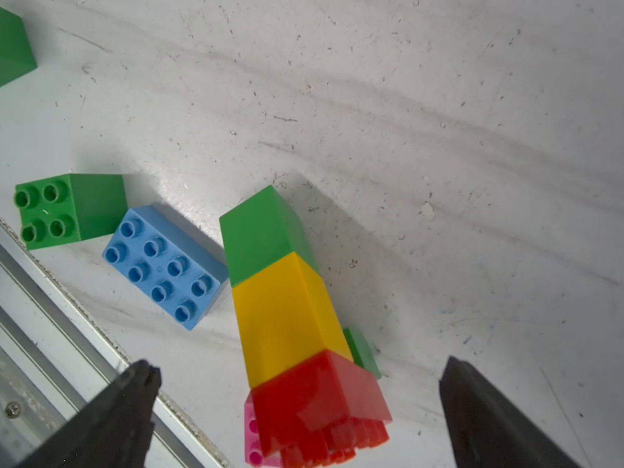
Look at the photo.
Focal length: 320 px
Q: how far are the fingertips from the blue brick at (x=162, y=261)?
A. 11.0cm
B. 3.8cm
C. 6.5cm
A

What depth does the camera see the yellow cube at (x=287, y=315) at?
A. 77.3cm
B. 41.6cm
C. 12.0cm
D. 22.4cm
C

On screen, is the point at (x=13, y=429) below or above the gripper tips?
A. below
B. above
A

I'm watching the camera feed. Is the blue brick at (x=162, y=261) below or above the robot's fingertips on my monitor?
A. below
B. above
B

